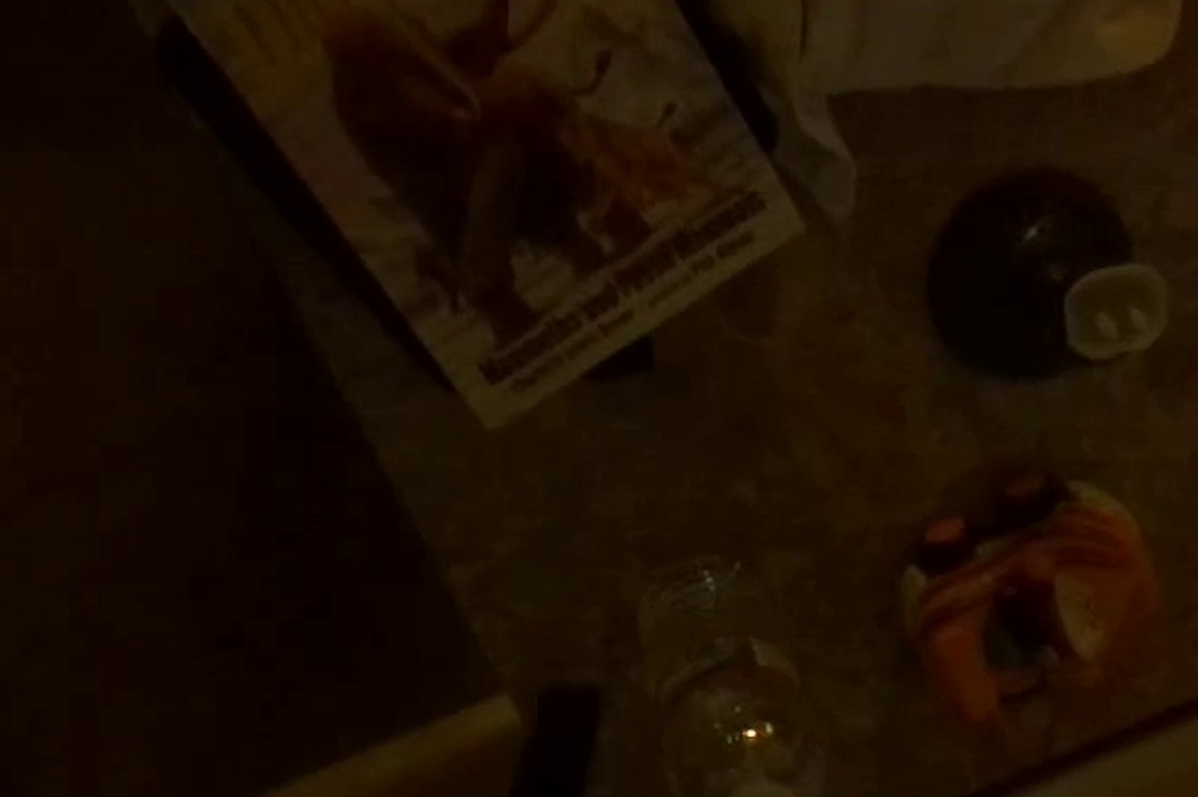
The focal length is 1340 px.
Input: On the horizontal interval spanning the centers of the orange toy and the magazine, which end, left or right, is the magazine at?
Output: left
Input: Pushing the orange toy in a straight line until it touches the magazine: which way does the orange toy travel in the camera's view, left or right?
Output: left
Input: Would the orange toy have a bigger row number than the magazine in an image array where row 0 is the top?
Output: yes
